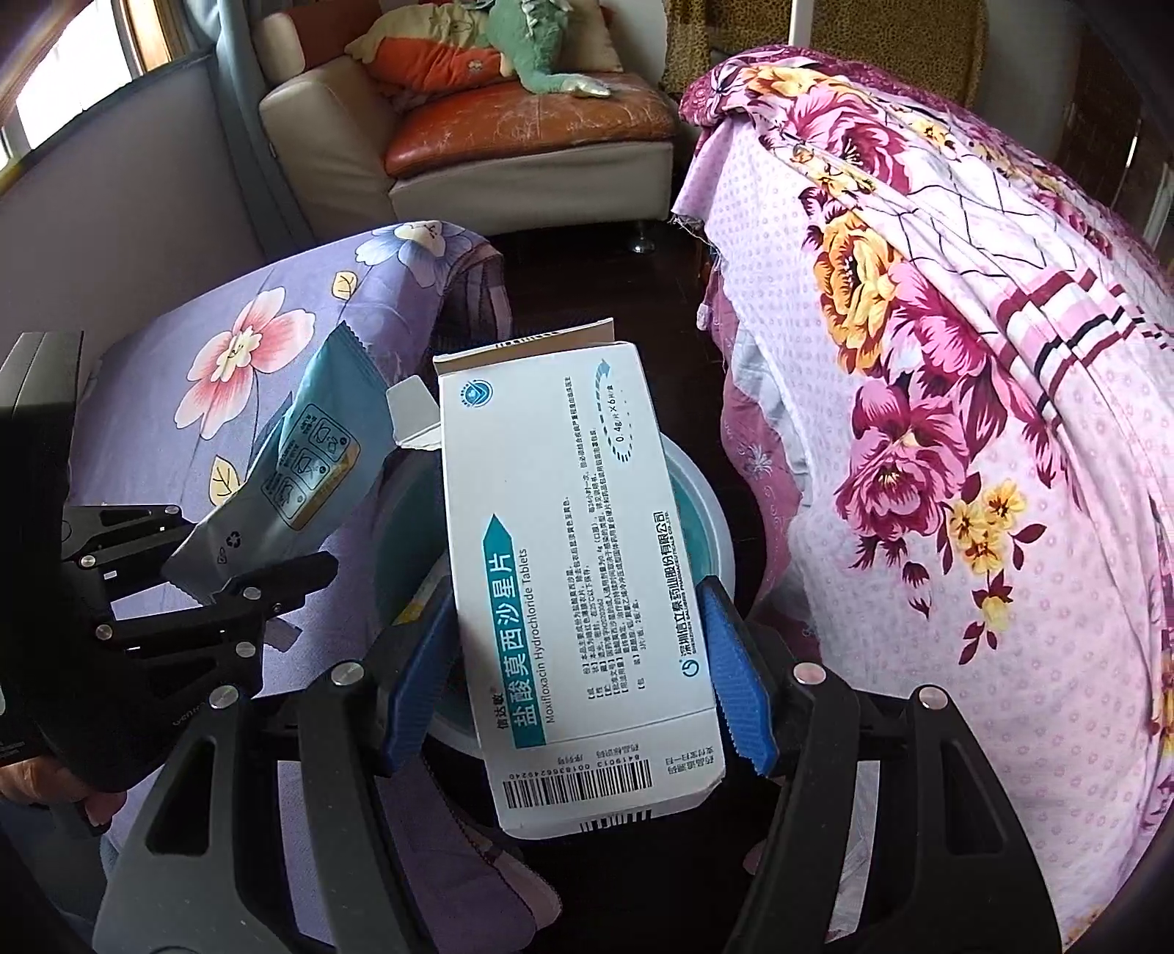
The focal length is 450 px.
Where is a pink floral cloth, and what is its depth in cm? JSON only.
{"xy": [954, 366], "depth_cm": 18.5}
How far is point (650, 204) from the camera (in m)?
0.914
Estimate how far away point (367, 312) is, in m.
0.300
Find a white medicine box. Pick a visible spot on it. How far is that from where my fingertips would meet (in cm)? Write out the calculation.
Where the fingertips would meet: at (584, 596), depth ≈ 12.9 cm
White medicine box: at (564, 559), depth ≈ 10.9 cm
Forward = object depth − fingertip depth = 10.9 − 12.9 = -2.0 cm
Right of the fingertips ≈ -0.5 cm
Down from the fingertips ≈ -1.5 cm
Total distance = √(forward² + right² + down²) = √((-2.0)² + (-0.5)² + (-1.5)²) = 2.5 cm
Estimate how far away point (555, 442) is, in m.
0.120
